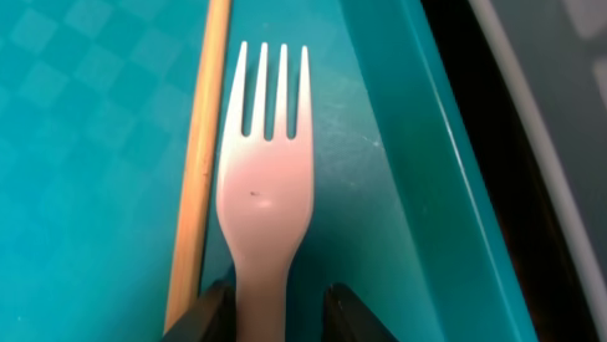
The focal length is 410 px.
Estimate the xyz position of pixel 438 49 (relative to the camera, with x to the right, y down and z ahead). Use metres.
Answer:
(0.033, -0.030, 0.101)

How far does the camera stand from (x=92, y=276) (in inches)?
4.27

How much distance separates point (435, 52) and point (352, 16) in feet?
0.089

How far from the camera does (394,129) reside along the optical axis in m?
0.108

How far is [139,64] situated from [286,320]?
0.083 m

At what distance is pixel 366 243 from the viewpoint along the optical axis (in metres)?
0.109

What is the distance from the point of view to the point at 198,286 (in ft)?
0.354

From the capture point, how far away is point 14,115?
4.50 inches

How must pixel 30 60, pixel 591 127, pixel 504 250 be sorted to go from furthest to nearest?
pixel 30 60 → pixel 504 250 → pixel 591 127

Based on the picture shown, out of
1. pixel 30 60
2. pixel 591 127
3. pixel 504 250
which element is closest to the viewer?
pixel 591 127

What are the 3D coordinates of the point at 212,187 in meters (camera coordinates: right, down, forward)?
(-0.025, 0.004, 0.110)

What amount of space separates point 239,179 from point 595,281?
7.7cm

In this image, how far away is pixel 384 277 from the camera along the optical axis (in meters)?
0.108

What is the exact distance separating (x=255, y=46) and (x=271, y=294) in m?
0.068

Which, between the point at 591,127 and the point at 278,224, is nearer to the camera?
the point at 591,127

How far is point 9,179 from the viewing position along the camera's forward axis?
0.112 meters

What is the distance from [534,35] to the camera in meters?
0.072

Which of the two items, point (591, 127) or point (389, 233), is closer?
point (591, 127)

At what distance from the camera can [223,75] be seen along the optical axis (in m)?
0.114

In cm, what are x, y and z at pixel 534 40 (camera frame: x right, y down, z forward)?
(4.1, -2.3, 7.3)

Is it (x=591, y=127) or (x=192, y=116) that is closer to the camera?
(x=591, y=127)

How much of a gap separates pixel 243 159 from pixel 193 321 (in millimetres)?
46
